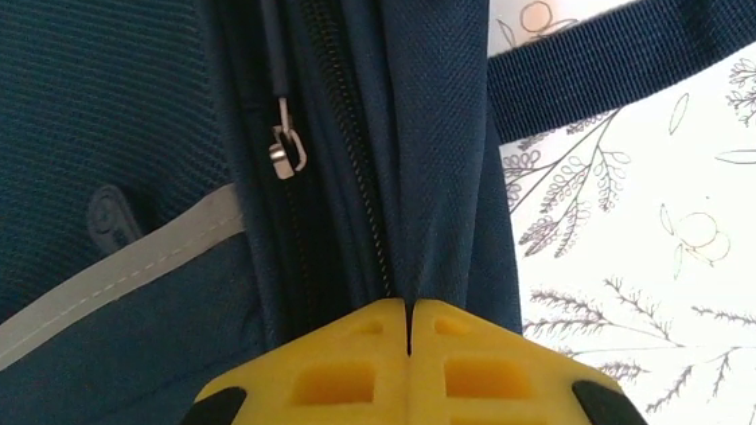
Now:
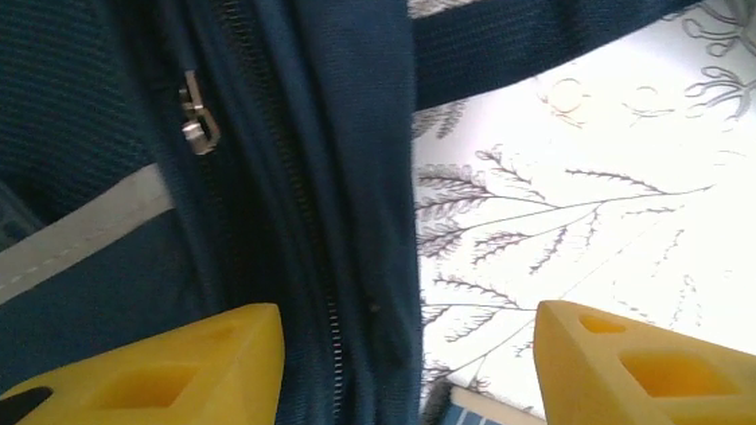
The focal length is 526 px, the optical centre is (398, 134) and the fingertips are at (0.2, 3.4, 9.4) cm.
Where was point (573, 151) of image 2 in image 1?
[702, 289]
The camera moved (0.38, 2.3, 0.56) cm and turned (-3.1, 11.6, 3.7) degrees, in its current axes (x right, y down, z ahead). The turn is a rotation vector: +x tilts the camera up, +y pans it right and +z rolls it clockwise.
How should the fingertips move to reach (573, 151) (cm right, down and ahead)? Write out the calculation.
Same point in image 1: (702, 289)
Lens distortion: small
With the camera's turn undone = (702, 289) rotated by (3.1, -11.6, -3.7) degrees = (578, 232)
Disparity in y = 232 − 151 = 81 px
Pixels from centre = 232 − 134 = 98 px
Depth = (focal length × move down − pixels from centre × move ahead) ÷ disparity = (526 × 2.3 − 98 × 0.56) ÷ 81 = (1209.8 − 54.88) ÷ 81 = 1154.92 ÷ 81 = 14.3 cm
Right of the camera = (x − centre x) × depth ÷ focal length = (573 − 398) × 14.3 ÷ 526 = 4.8 cm
Down from the camera = (y − centre y) × depth ÷ focal length = (151 − 134) × 14.3 ÷ 526 = 0.5 cm
From the fingertips = (right, down, depth) − fingertips = (4.8, 0.5, 14.3) − (0.2, 3.4, 9.4) = (4.6, -2.9, 4.9) cm
Between the fingers? no
